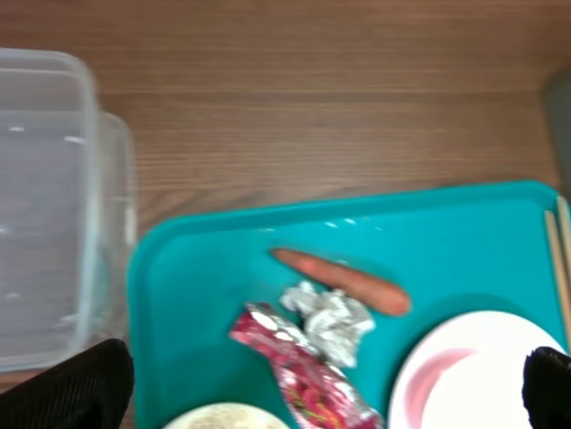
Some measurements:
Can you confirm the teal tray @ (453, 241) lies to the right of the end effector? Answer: Yes
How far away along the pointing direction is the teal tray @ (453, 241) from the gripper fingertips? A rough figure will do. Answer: ~11 in
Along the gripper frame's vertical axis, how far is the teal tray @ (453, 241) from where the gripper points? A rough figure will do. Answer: Down: 5 in
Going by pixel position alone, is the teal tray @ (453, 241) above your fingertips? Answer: Yes
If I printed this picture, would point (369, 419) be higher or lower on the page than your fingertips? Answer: Lower
